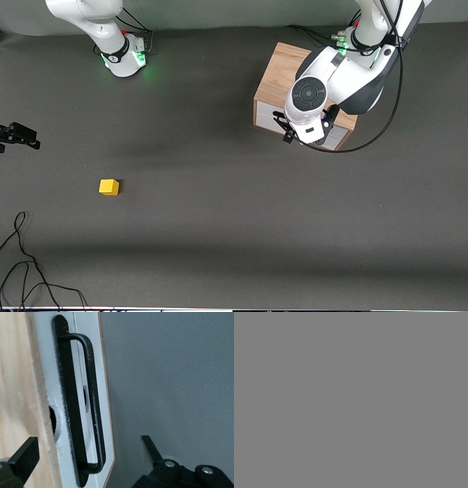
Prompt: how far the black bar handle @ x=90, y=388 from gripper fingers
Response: about 6.0cm

